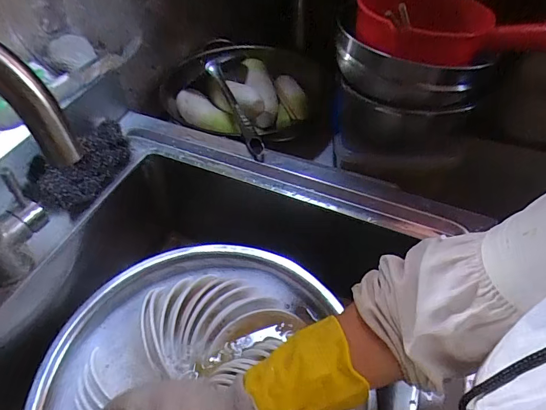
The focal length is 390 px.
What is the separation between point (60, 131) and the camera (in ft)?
0.801

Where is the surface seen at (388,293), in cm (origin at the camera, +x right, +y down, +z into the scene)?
(9.9, 7.6, 33.1)

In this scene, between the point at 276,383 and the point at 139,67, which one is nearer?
the point at 276,383

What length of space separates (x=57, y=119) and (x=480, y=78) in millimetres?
529

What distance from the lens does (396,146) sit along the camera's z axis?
64.0 cm

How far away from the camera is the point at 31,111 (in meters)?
0.228

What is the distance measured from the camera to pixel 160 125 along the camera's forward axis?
729mm

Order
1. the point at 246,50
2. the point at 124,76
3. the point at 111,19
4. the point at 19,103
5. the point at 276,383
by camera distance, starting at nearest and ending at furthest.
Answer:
the point at 19,103, the point at 276,383, the point at 111,19, the point at 124,76, the point at 246,50

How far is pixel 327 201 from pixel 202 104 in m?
0.420

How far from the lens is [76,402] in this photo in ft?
1.758

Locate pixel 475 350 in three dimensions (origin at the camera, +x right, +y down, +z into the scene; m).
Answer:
(0.155, 0.111, 0.296)

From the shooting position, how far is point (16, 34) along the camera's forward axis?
0.548 metres

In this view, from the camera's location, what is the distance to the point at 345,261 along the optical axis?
591mm

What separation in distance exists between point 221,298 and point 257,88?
0.458 m

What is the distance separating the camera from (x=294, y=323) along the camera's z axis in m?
0.623

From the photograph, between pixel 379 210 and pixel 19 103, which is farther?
pixel 379 210

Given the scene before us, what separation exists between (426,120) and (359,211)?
169 millimetres

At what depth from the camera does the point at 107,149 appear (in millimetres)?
620

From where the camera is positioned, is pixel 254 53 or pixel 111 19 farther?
pixel 254 53

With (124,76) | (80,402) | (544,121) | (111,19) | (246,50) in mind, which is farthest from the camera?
(246,50)

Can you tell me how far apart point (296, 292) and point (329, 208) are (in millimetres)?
154

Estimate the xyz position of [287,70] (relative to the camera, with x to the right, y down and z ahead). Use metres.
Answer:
(0.039, -0.354, 1.020)

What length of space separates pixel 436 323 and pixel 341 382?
9.9 centimetres
